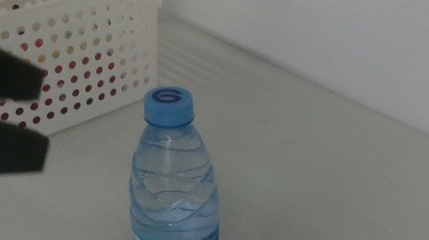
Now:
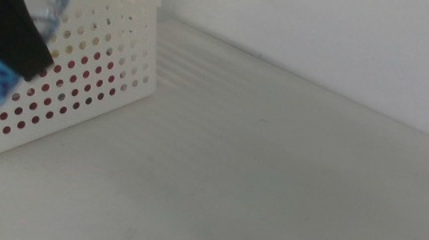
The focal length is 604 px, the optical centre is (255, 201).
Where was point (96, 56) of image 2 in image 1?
[97, 57]
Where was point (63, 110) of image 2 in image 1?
[64, 110]
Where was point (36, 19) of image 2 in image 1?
moved
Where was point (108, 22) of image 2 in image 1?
[109, 22]
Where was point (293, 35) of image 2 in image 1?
[294, 36]
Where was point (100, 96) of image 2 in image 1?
[101, 96]
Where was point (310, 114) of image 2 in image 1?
[311, 114]
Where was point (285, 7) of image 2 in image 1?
[286, 8]
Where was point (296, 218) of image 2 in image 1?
[296, 218]
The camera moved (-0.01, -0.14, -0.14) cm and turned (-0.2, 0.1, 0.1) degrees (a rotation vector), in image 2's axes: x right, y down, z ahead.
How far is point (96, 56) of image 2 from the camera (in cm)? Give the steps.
Match in image 1: (97, 57)
Lens distortion: small
Corrected for the turn = (97, 57) rotated by (0.2, -0.1, -0.1) degrees = (95, 55)
Shift in x = 95 - 96 = -1 px, too small to triangulate
Estimated depth ≈ 63.9 cm
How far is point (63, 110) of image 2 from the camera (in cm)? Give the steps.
Match in image 1: (64, 110)
Lens distortion: small
Corrected for the turn = (64, 110) rotated by (0.2, -0.1, -0.1) degrees = (63, 108)
Shift in y = 108 - 110 = -2 px, too small to triangulate
Estimated depth ≈ 64.5 cm
